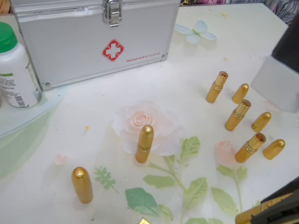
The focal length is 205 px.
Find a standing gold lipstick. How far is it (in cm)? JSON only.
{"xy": [144, 148], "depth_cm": 27.5}
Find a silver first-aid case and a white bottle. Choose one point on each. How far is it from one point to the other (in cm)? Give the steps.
Silver first-aid case: pixel (73, 36), depth ≈ 30.2 cm
White bottle: pixel (9, 70), depth ≈ 26.5 cm
Gap across the image ≈ 9.0 cm
Depth gap = 30.2 - 26.5 = 3.7 cm
Straight-line distance = sqrt(gap across the image^2 + depth gap^2) = sqrt(9.0^2 + 3.7^2) = 9.7 cm
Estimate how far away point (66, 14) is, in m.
0.275
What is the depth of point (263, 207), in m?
0.166
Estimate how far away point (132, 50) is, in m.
0.379
